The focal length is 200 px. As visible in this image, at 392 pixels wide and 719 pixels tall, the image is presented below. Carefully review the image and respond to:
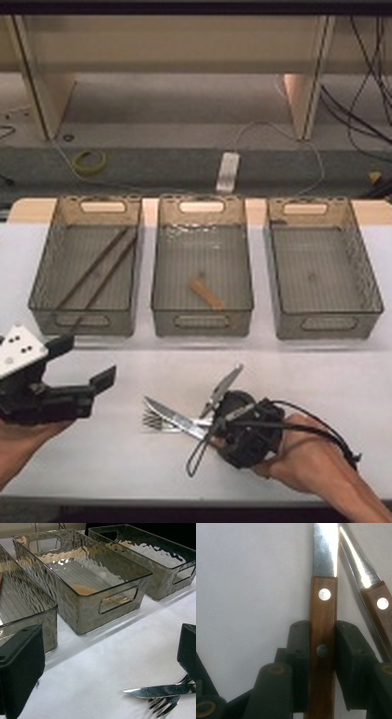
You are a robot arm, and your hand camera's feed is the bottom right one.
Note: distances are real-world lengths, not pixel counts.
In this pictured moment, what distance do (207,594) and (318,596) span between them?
0.07m

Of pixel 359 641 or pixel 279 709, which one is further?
pixel 359 641

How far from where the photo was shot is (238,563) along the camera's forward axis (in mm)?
118

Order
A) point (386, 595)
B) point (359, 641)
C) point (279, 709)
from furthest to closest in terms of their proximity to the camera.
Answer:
point (386, 595) → point (359, 641) → point (279, 709)

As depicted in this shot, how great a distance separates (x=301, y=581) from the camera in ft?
0.38

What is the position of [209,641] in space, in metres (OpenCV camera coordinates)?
(-0.048, 0.012, 0.119)

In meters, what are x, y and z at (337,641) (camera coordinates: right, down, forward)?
(0.019, 0.009, 0.085)

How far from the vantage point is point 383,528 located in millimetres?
111

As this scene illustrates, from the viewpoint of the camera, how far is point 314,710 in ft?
0.28

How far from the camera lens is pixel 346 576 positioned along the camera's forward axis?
4.36 inches

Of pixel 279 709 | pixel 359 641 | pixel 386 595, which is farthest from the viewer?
pixel 386 595

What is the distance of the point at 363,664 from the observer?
6.8cm

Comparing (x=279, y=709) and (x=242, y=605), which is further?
(x=242, y=605)

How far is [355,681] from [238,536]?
10.0 centimetres

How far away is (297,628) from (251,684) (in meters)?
0.05

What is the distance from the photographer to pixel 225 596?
0.388 feet

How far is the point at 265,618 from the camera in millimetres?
116

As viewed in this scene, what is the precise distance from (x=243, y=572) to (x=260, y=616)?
0.089 ft

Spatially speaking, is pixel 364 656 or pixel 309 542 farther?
pixel 309 542

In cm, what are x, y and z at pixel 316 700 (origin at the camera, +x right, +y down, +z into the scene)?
(1.0, 3.4, 8.5)

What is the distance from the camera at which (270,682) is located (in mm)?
61

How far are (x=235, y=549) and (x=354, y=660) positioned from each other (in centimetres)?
9.1

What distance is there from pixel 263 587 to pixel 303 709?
0.07 m
